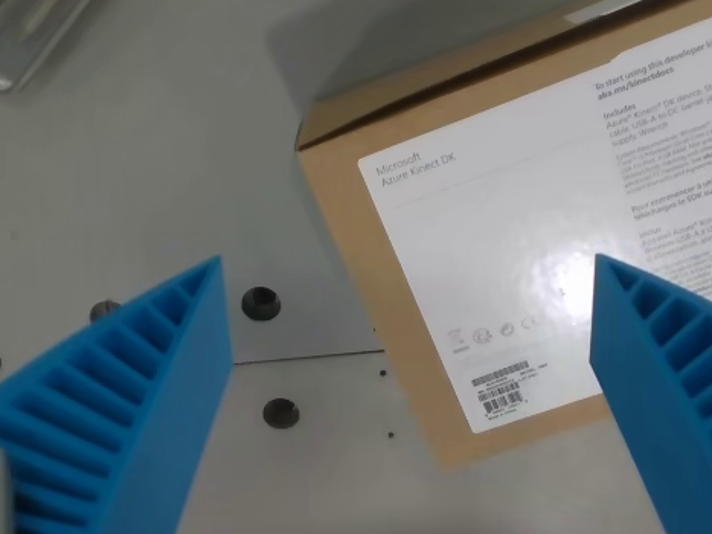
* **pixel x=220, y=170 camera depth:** 40.2 cm
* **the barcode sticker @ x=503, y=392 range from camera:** 37.3 cm
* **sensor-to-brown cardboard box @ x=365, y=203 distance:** 34.1 cm
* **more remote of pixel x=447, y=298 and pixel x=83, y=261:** pixel x=83, y=261
